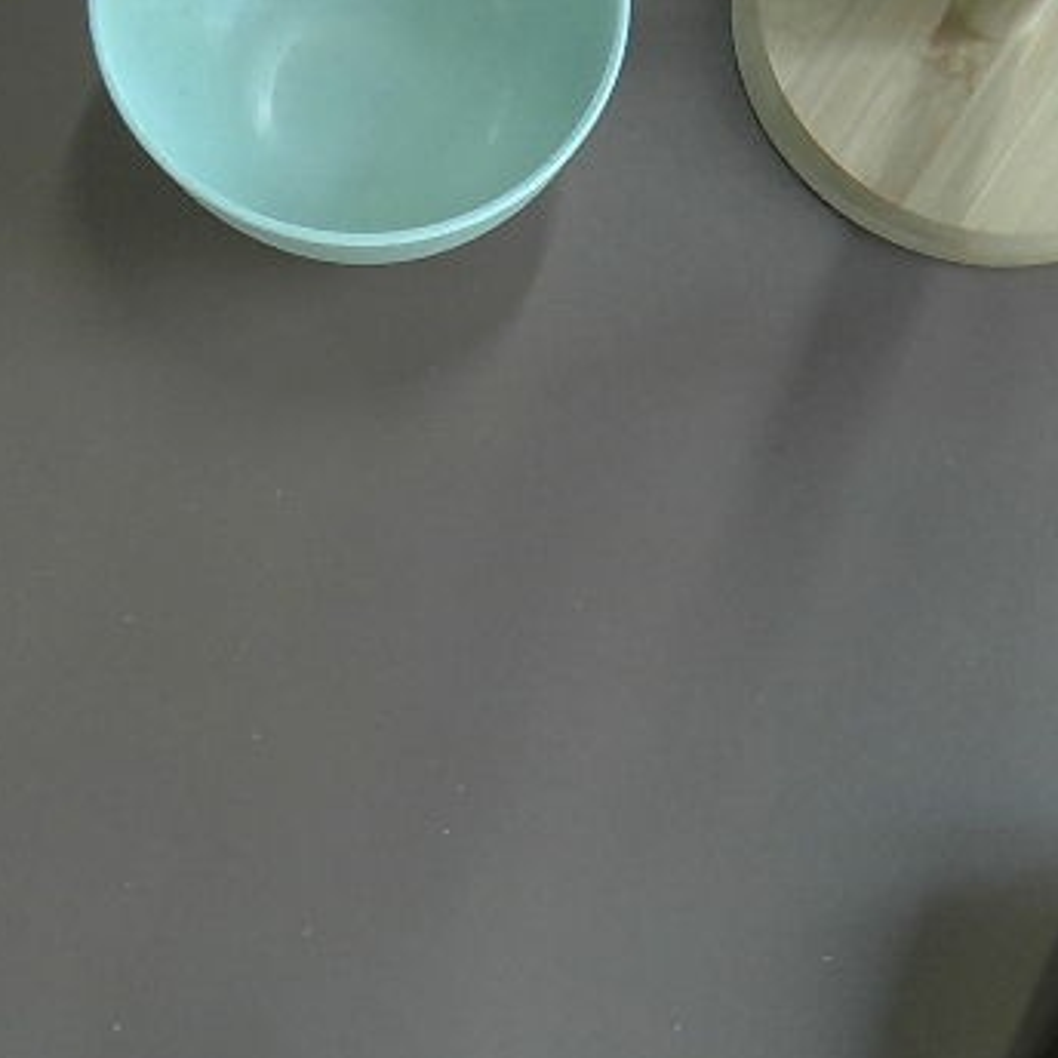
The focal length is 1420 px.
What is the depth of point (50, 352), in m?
0.393
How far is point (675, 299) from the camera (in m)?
0.403
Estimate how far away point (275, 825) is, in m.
0.373
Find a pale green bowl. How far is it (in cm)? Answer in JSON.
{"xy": [361, 47], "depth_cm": 40.2}
